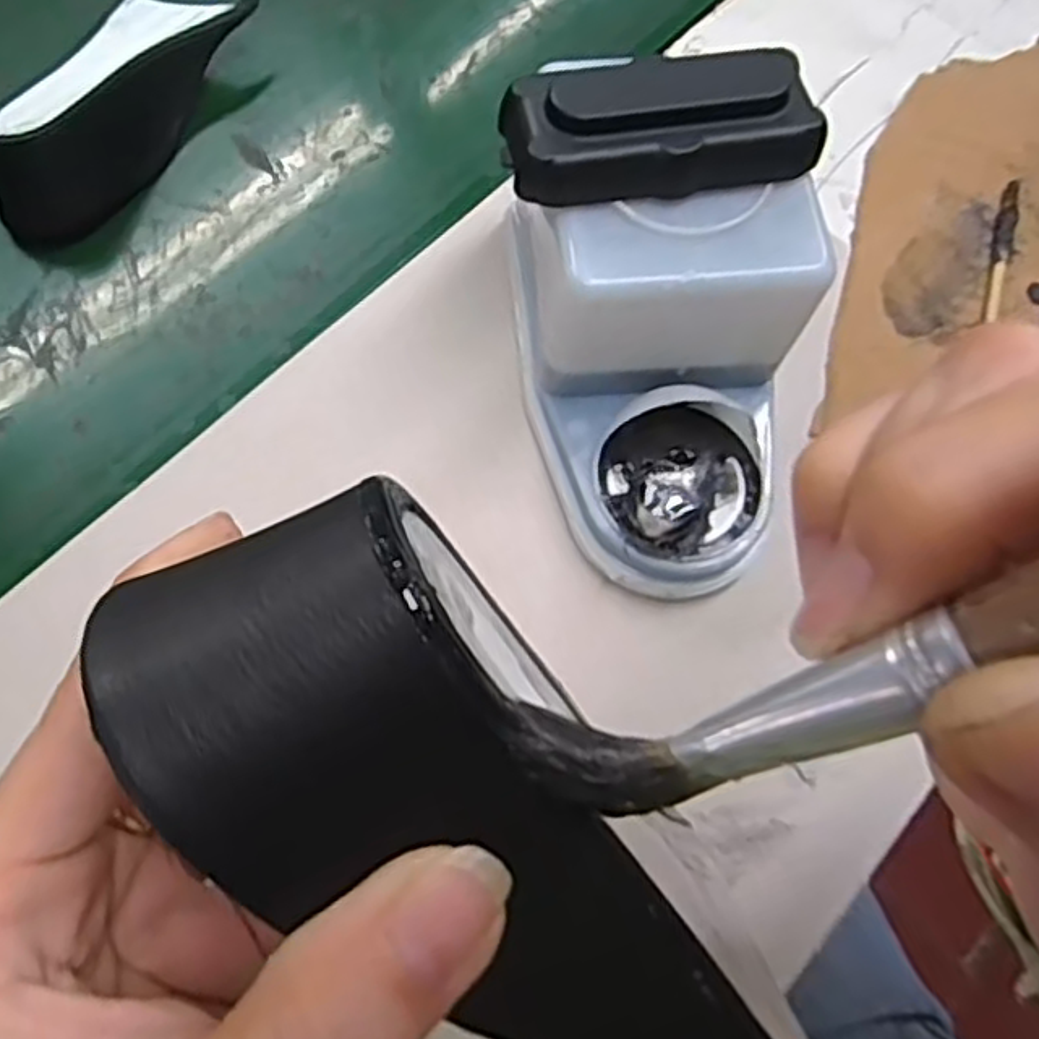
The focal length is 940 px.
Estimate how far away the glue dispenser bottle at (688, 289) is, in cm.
35.5
